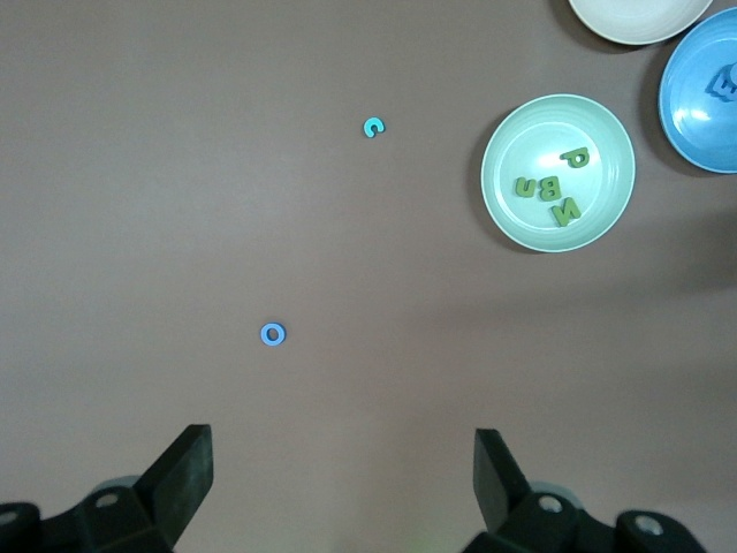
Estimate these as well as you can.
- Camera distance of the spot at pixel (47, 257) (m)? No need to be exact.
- Looks like 0.61 meters.
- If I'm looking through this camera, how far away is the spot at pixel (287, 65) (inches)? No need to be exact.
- I'd estimate 23 inches.
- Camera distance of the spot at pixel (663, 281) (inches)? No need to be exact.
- That's 24 inches.
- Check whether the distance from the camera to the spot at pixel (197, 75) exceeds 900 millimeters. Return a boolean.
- False
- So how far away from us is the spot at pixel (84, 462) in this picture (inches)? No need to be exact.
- Roughly 26 inches from the viewpoint.
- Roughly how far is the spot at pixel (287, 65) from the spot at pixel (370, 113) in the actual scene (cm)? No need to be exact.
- That's roughly 12 centimeters.
